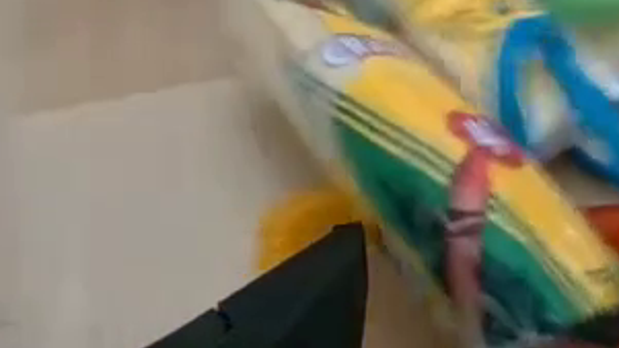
Pixel column 515, row 190 vs pixel column 130, row 171: is the first one farther from the camera?
[A] No [B] Yes
Answer: A
Checking: how far is pixel column 46, row 138 from the yellow packet at column 455, row 227?
[A] 45 mm [B] 403 mm [C] 94 mm [D] 194 mm
Answer: C
Give me the depth of the yellow packet at column 455, row 227.
[A] 57 mm [B] 101 mm [C] 179 mm
Answer: B
